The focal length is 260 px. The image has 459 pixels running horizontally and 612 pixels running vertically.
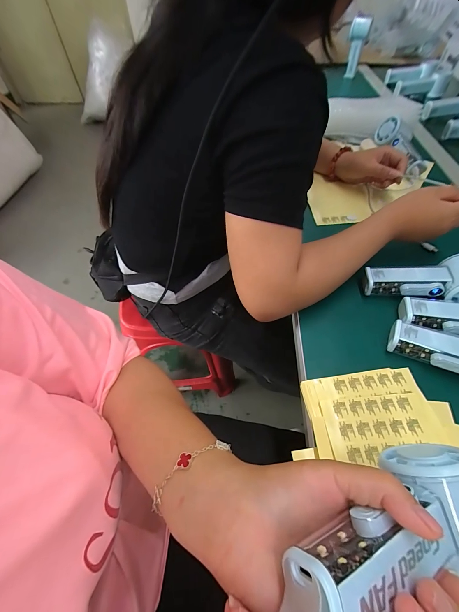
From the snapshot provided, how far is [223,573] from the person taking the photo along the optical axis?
0.434 feet

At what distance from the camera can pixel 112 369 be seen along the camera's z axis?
0.856 ft

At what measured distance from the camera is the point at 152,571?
0.281 meters

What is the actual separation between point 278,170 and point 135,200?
0.247 m

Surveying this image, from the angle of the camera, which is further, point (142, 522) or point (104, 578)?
point (142, 522)

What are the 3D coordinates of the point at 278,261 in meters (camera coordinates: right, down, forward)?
(0.059, -0.054, 0.315)

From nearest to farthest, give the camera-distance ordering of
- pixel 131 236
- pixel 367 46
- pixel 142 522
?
pixel 142 522
pixel 131 236
pixel 367 46

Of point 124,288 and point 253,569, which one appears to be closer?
point 253,569

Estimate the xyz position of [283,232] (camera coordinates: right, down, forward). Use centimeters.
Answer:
(6.5, -8.7, 30.9)

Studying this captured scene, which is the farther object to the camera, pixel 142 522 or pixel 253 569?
pixel 142 522

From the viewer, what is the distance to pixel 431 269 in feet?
1.167

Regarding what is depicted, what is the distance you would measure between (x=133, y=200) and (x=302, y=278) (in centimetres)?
29.9

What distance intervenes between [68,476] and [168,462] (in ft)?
0.223

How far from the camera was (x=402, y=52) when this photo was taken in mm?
1009

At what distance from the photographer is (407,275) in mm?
357

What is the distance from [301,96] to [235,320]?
1.280ft

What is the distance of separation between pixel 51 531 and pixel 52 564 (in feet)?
0.060

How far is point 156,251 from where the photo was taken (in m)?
0.473

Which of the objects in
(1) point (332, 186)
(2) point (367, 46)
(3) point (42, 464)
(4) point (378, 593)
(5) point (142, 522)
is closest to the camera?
(4) point (378, 593)

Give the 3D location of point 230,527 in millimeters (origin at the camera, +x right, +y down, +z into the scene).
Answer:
(0, 118, 139)

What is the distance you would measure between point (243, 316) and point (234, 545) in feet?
1.463

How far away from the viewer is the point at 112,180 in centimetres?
40.5

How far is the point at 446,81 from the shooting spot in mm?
780
